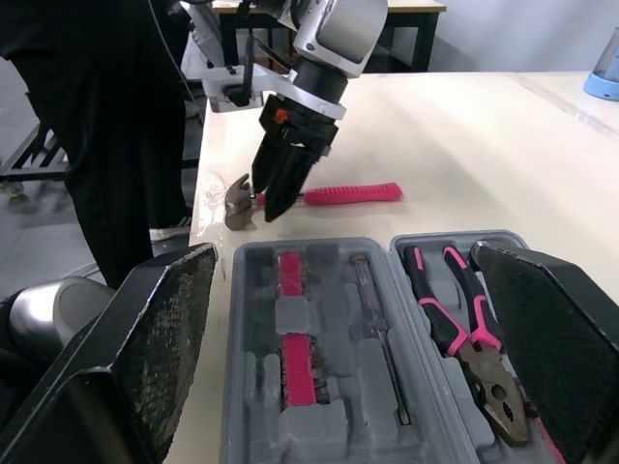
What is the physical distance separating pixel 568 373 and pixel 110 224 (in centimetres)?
95.4

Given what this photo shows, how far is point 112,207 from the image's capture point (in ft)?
2.807

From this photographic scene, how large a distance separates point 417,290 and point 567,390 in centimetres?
21.5

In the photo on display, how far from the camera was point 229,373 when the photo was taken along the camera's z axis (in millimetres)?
229

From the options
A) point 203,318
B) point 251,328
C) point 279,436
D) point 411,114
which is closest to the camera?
point 203,318

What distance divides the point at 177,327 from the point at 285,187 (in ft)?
0.843

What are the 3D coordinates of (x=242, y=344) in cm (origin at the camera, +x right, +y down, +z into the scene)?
(-4.4, 7.3, 24.3)

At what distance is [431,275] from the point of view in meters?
0.297

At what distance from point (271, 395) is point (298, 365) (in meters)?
0.023

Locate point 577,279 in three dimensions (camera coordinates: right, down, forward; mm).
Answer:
(50, 9, 69)

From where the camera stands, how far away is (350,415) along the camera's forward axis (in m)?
0.212

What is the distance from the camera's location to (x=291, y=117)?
295mm

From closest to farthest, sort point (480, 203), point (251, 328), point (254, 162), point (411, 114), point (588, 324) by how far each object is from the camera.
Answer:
point (588, 324) → point (251, 328) → point (254, 162) → point (480, 203) → point (411, 114)

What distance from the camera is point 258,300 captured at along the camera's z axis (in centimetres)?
27.5

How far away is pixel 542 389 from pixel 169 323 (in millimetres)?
73

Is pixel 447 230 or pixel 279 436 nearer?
pixel 279 436

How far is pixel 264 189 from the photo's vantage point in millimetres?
359

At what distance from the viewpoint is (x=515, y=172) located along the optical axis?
45.6 cm

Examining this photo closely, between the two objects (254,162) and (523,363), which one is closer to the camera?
(523,363)

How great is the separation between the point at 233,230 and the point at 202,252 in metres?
0.270

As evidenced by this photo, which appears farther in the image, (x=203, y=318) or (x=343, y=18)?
(x=343, y=18)

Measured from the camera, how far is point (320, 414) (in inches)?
8.21

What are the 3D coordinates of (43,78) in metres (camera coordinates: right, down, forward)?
(-0.505, -0.289, 0.705)
